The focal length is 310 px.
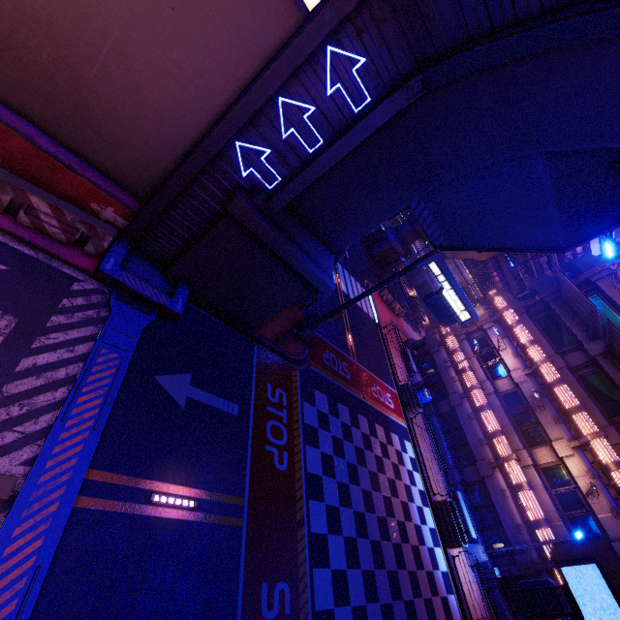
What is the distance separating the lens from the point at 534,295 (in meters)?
24.7

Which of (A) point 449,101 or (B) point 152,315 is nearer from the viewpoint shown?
(A) point 449,101

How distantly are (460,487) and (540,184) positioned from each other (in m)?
20.2

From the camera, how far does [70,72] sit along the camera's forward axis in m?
6.85

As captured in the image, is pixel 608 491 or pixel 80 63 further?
pixel 608 491

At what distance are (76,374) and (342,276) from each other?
21348 mm

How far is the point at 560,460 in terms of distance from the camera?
18984 mm

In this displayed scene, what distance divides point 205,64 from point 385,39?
12.9ft

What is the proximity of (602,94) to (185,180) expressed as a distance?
8.85 metres

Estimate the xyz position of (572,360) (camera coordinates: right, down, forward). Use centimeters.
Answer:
(1779, 345, 2105)

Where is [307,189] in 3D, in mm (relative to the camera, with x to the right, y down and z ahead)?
(-68, -3410, 8766)

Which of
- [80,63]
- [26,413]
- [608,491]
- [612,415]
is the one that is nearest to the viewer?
[26,413]

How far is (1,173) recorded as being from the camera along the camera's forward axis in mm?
6719

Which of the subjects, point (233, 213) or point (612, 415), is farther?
point (612, 415)

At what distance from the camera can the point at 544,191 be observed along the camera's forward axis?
29.8 feet

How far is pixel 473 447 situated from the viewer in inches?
859

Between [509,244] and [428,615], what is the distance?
605 inches

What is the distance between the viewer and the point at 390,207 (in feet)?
30.7

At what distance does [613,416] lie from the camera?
733 inches

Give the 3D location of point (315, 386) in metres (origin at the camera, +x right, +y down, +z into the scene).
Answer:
(0.25, 3.56, 14.49)

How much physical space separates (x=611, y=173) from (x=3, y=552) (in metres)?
15.8

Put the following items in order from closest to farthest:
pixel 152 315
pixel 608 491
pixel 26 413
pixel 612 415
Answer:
pixel 26 413, pixel 152 315, pixel 608 491, pixel 612 415

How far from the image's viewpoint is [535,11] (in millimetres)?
4910
